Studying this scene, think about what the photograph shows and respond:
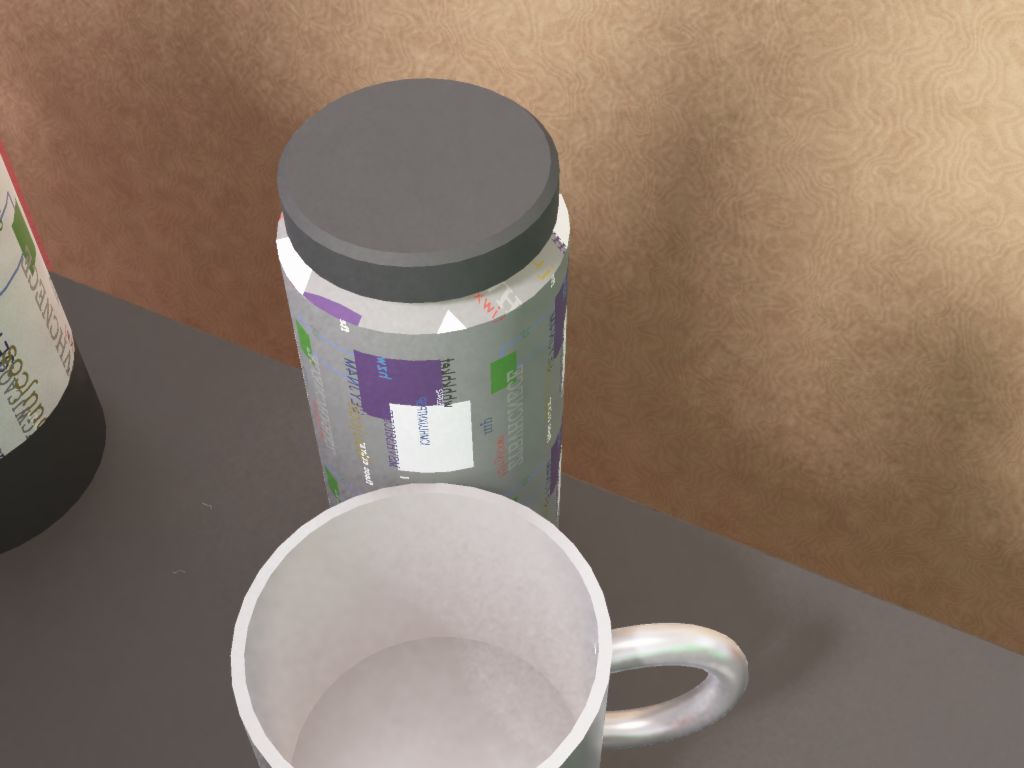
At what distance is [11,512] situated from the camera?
1.280 ft

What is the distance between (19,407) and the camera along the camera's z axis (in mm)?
370

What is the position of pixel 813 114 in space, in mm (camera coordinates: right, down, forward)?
(165, -148, 704)

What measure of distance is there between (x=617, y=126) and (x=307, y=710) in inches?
19.63

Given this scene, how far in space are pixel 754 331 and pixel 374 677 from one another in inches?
20.92

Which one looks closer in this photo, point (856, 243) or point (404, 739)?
point (404, 739)

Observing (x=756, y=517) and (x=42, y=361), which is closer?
(x=42, y=361)

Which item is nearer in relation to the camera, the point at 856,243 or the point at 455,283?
the point at 455,283

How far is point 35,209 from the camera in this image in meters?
1.16

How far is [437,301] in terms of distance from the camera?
276 millimetres

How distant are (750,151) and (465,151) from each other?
0.48m

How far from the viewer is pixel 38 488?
1.289ft

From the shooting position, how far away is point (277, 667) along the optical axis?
0.33m

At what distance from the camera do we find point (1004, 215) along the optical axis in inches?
27.33

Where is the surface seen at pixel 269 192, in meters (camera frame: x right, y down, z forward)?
(-0.185, -0.146, 0.979)

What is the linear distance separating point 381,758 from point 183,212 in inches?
30.57

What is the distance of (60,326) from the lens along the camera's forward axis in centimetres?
38.6
